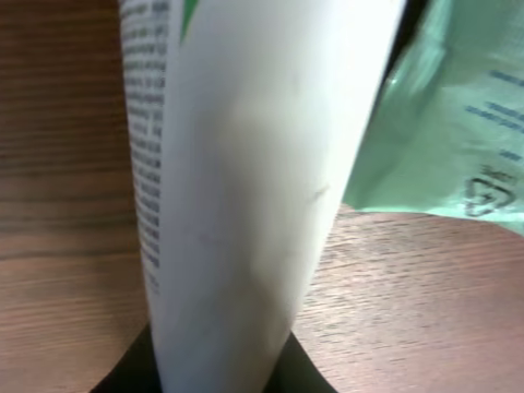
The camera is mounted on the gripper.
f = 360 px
Q1. If someone pokes the left side of the white tube at (254, 71) from the camera's perspective, does it slide farther or closer with respect to the green sachet at (461, 157)?
A1. closer

Q2. From the camera's view, which side of the green sachet at (461, 157) should I push, right or left, to slide it away from the white tube at (254, 71)?
A2. left

